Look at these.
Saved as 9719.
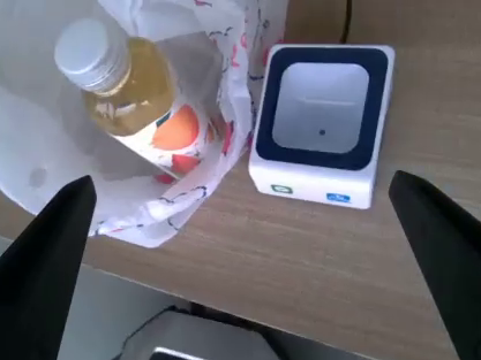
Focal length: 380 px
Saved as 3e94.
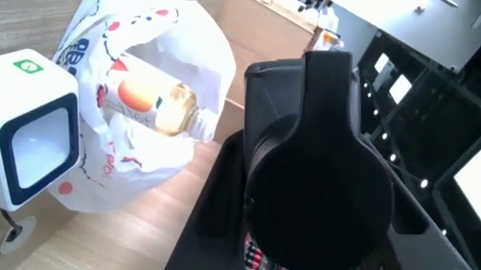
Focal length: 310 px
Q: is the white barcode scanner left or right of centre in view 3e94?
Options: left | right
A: left
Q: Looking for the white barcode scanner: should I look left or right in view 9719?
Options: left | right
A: right
